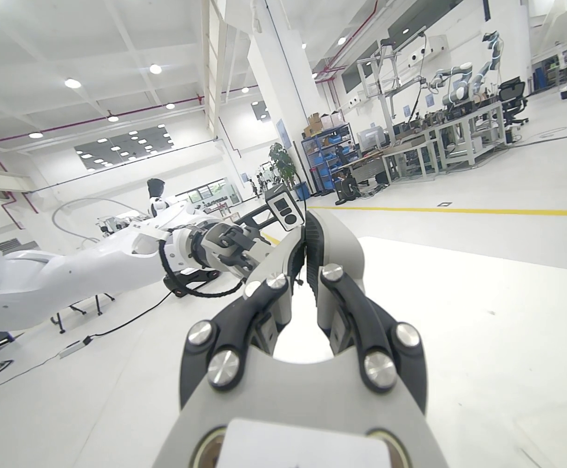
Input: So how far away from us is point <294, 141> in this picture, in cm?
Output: 483.4 centimeters
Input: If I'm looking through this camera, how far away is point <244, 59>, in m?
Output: 5.660 meters
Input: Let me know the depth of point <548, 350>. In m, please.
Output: 0.265 meters
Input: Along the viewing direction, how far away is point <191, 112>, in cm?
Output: 719.1 centimeters
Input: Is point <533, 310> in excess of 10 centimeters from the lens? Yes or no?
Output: Yes
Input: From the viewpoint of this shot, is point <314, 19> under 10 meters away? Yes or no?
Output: Yes
